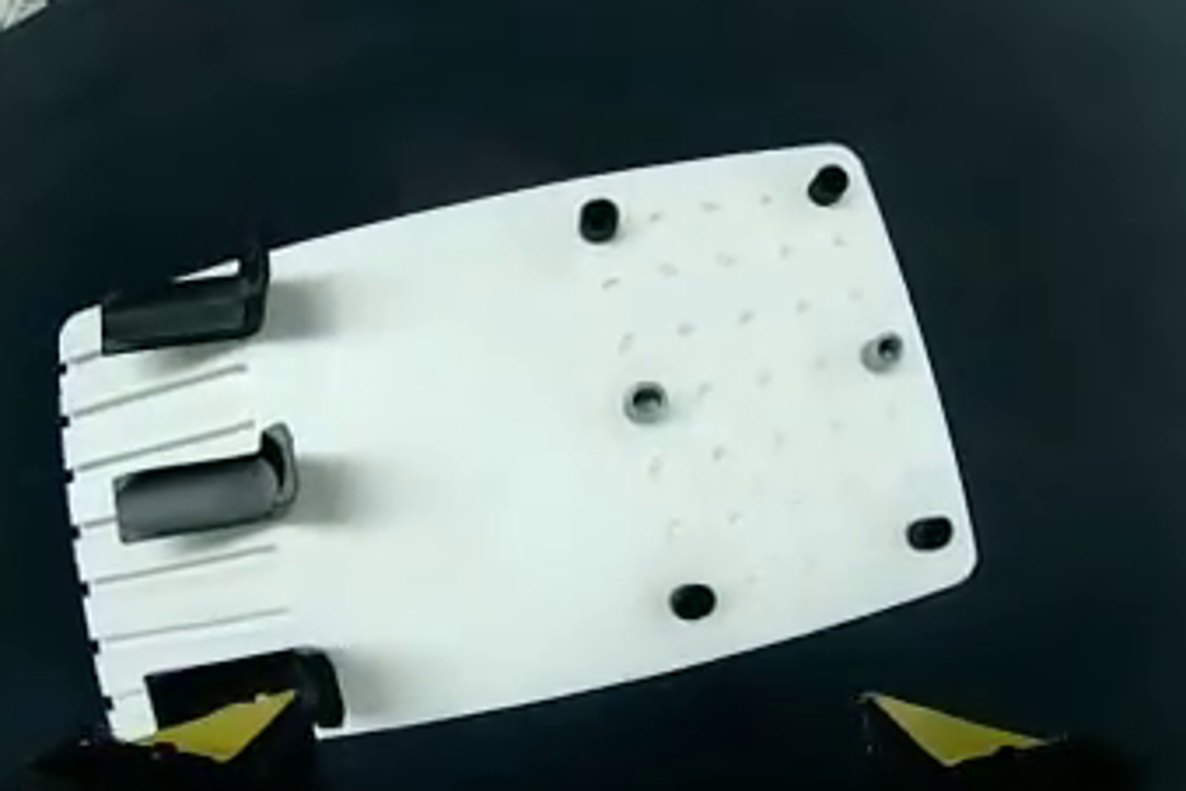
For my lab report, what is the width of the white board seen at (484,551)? 157 millimetres.
